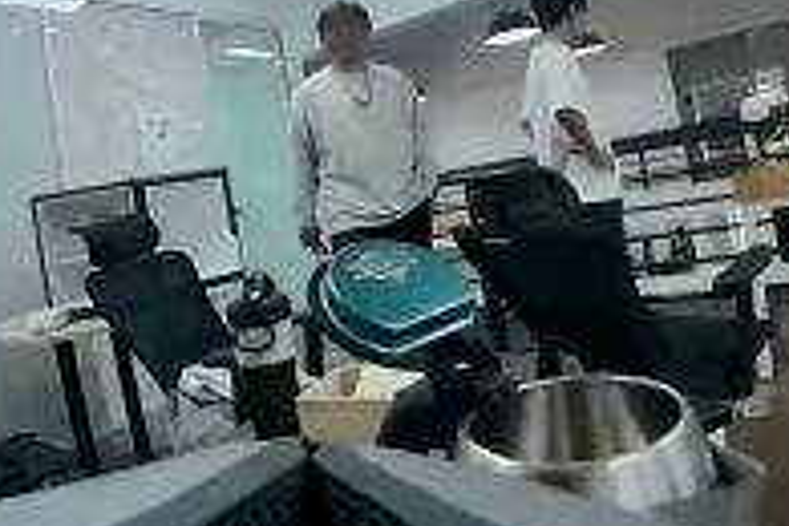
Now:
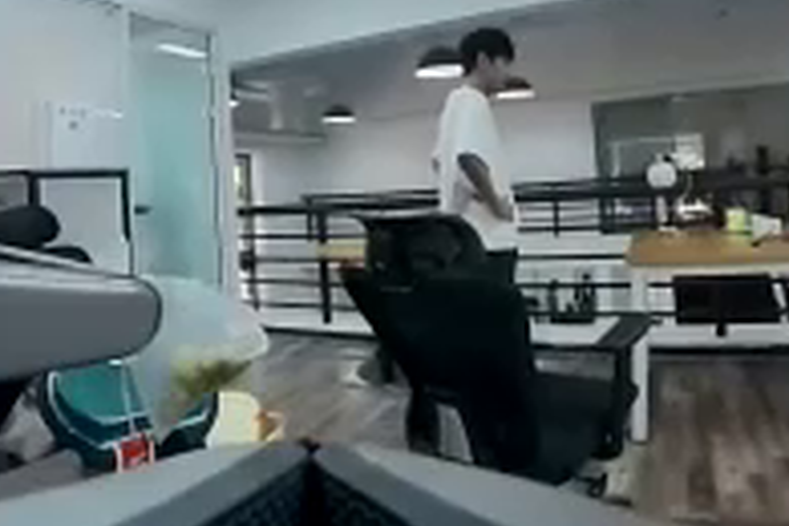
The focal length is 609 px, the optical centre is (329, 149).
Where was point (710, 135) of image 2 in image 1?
out of view
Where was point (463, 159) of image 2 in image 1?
[560, 114]
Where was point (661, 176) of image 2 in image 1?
[755, 109]
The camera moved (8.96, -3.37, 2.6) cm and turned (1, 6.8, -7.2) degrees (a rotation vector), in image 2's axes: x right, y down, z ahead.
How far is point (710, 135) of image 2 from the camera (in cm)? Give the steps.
Same point in image 1: out of view, so can't triangulate
Depth by eye ~ 572.1 cm
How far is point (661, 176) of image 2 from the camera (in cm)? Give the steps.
Same point in image 1: (755, 109)
Lens distortion: too large to triangulate
Depth by eye ~ 268.6 cm
